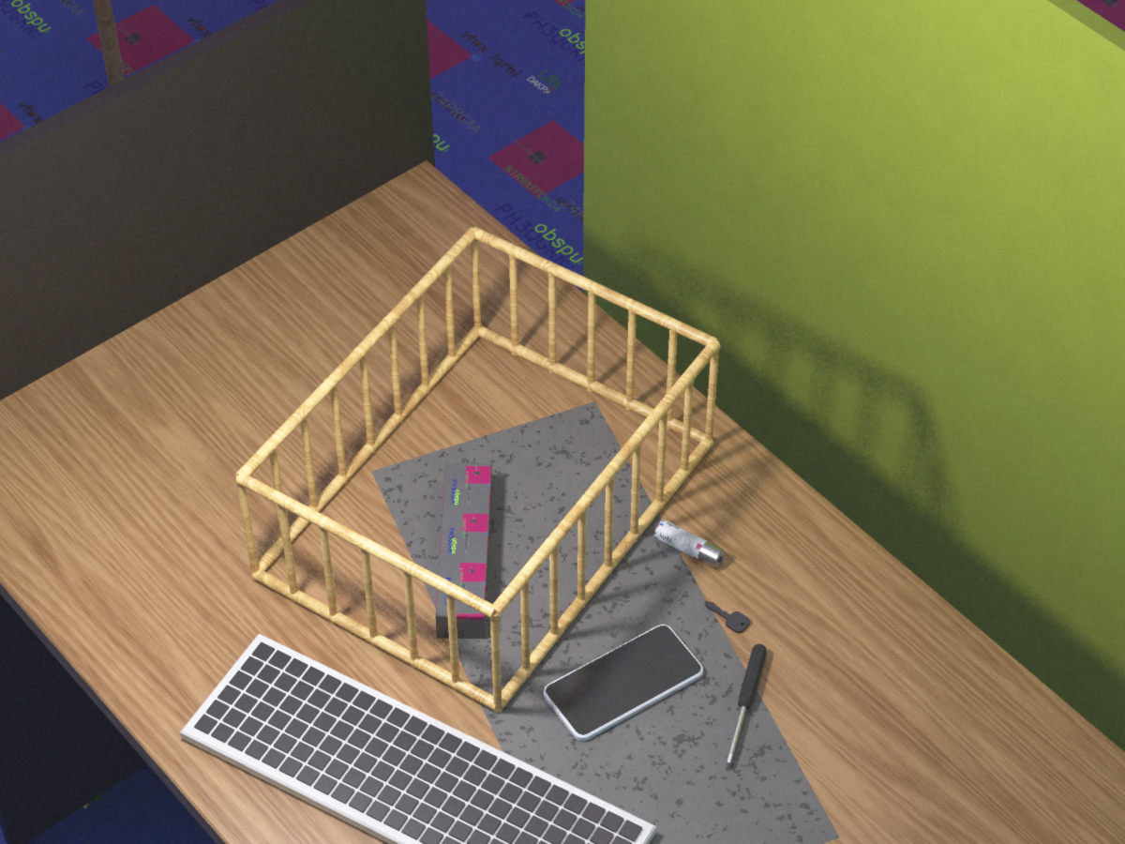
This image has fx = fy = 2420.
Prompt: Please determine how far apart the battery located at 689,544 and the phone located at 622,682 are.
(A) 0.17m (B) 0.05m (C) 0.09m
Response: A

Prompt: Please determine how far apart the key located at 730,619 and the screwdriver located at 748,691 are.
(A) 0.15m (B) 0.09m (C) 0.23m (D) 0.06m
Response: B

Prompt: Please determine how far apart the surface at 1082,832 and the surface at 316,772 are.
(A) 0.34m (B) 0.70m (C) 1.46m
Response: B

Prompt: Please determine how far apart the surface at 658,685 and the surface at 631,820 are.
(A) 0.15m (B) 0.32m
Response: A

